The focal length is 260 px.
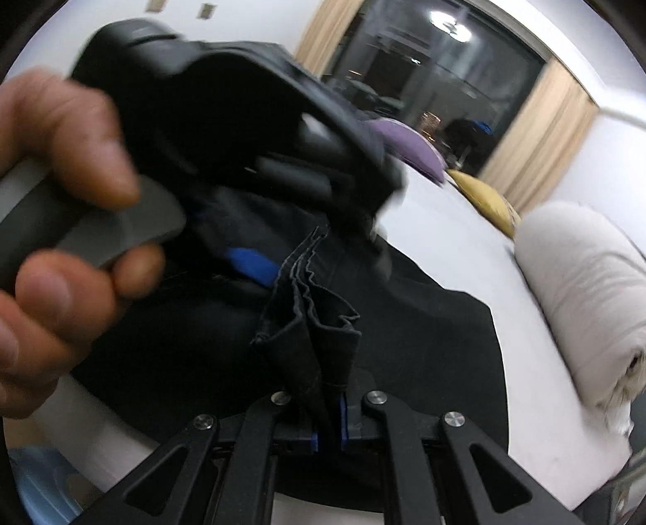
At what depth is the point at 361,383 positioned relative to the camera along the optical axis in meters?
0.090

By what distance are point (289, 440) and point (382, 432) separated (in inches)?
1.12

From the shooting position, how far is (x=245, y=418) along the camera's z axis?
6.6 cm

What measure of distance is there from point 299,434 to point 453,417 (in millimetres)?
50

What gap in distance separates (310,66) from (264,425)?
257.1 cm

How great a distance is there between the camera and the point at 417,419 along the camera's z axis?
0.068 m

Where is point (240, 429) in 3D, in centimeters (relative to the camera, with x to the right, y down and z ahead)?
(-2.5, 5.0, 6.2)

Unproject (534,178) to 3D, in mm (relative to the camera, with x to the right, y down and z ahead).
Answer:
(2442, -1036, 2098)

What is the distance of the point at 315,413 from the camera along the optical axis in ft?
0.245

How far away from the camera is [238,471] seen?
0.145 ft

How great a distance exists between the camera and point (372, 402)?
0.245 feet

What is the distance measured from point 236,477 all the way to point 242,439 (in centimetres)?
1.5

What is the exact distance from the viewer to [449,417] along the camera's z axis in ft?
0.210

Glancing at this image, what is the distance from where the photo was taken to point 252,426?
0.063 meters
